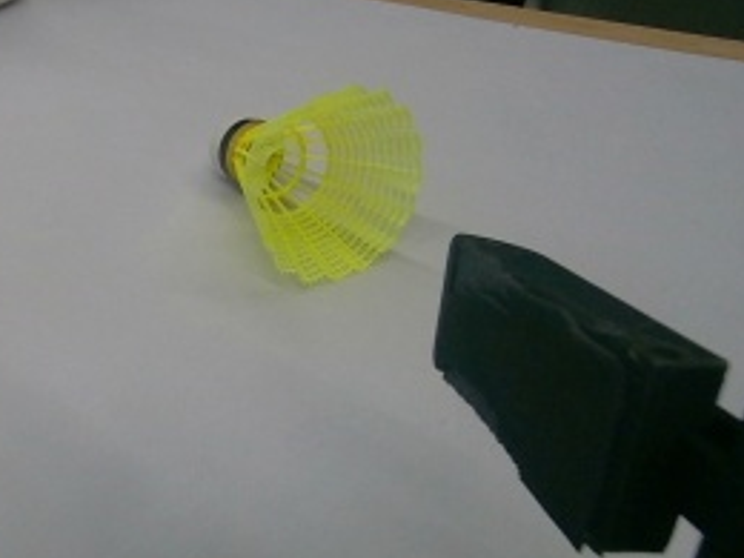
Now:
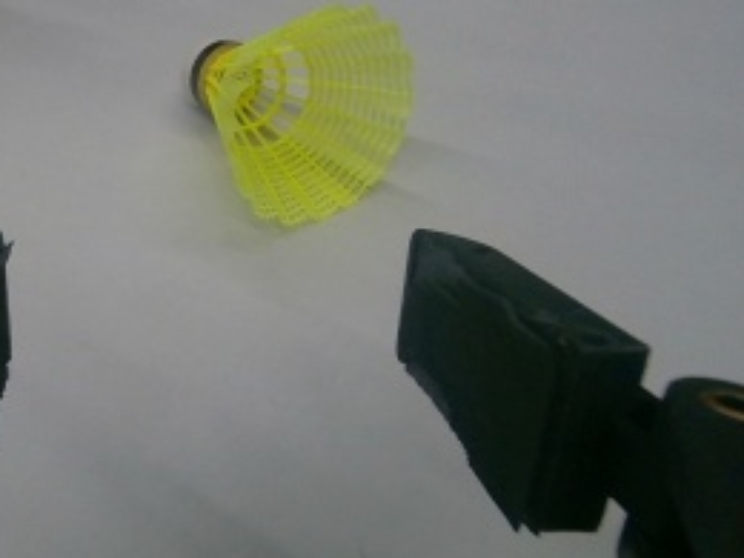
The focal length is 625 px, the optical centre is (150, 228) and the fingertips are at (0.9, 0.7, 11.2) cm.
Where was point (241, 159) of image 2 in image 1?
[264, 221]
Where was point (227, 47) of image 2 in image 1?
[253, 124]
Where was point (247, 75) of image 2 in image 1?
[276, 142]
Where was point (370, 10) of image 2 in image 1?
[386, 94]
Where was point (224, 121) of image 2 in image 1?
[251, 185]
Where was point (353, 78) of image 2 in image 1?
[368, 156]
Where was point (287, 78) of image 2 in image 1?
[307, 155]
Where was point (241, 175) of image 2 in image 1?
[265, 234]
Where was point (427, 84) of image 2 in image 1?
[433, 172]
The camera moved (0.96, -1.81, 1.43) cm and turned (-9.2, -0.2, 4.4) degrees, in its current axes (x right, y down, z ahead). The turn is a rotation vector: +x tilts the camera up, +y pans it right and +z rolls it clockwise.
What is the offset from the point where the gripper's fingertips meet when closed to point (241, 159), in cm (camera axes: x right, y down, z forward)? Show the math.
Match in image 1: (264, 221)
Lens distortion: small
Without the rotation = (264, 221) rotated by (9.2, 0.2, -4.4) degrees = (263, 111)
Disparity in y = 111 - 159 = -48 px
Pixels from centre = 111 - 228 = -117 px
Depth = (focal length × move down - pixels from centre × move ahead) / disparity = (625 × (-1.81) - (-117) × 1.43) / (-48) = (-1131.25 - (-167.31)) / (-48) = -963.94 / (-48) = 20.1 cm
Right of the camera = (x - centre x) × depth / focal length = (241 - 150) × 20.1 / 625 = 2.9 cm
Down from the camera = (y - centre y) × depth / focal length = (159 - 228) × 20.1 / 625 = -2.2 cm
Offset = (right, down, depth) - fingertips = (2.9, -2.2, 20.1) - (0.9, 0.7, 11.2) = (2.0, -2.9, 8.9) cm
Would the fingertips close on that exact spot? no
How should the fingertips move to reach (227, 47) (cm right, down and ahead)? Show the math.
Match in image 1: (253, 124)
Lens distortion: small
Without the rotation = (253, 124) rotated by (9.2, 0.2, -4.4) degrees = (247, 9)
Disparity in y = 9 - 47 = -38 px
Pixels from centre = 9 - 228 = -219 px
Depth = (focal length × move down - pixels from centre × move ahead) / disparity = (625 × (-1.81) - (-219) × 1.43) / (-38) = (-1131.25 - (-313.17)) / (-38) = -818.08 / (-38) = 21.5 cm
Right of the camera = (x - centre x) × depth / focal length = (227 - 150) × 21.5 / 625 = 2.6 cm
Down from the camera = (y - centre y) × depth / focal length = (47 - 228) × 21.5 / 625 = -6.2 cm
Offset = (right, down, depth) - fingertips = (2.6, -6.2, 21.5) - (0.9, 0.7, 11.2) = (1.7, -6.9, 10.3) cm
Would the fingertips close on that exact spot? no
